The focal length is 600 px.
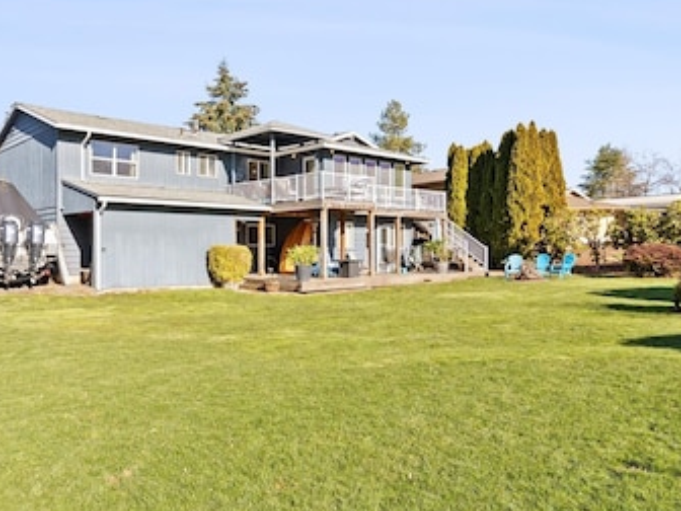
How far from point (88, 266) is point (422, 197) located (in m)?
14.8

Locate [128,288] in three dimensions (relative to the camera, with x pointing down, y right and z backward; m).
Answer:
(1.09, -7.03, -19.09)

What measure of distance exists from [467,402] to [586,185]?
67.9 meters

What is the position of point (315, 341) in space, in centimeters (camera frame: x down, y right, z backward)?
(147, -48, -1034)

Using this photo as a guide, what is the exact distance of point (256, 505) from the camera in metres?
4.25

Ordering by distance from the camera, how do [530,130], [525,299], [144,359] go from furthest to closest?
[530,130] > [525,299] > [144,359]

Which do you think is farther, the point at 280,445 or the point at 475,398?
the point at 475,398

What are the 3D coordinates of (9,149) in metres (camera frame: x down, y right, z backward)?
(-4.22, -13.12, -22.21)

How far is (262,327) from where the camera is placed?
12210 mm

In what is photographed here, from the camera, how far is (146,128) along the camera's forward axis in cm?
2283

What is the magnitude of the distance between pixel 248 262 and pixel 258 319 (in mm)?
8217

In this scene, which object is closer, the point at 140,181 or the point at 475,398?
the point at 475,398

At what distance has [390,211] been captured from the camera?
25.5 meters

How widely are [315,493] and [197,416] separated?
2.12m

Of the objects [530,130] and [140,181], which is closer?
[140,181]

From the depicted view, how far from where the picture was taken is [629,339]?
9635mm

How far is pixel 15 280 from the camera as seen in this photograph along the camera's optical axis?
1860cm

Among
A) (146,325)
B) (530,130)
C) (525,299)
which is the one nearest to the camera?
(146,325)

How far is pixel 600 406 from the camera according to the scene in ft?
20.0

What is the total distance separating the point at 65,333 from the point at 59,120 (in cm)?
1108

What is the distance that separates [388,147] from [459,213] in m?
30.4

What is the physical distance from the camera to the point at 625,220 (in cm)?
2702

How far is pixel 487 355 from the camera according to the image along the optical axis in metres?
8.62
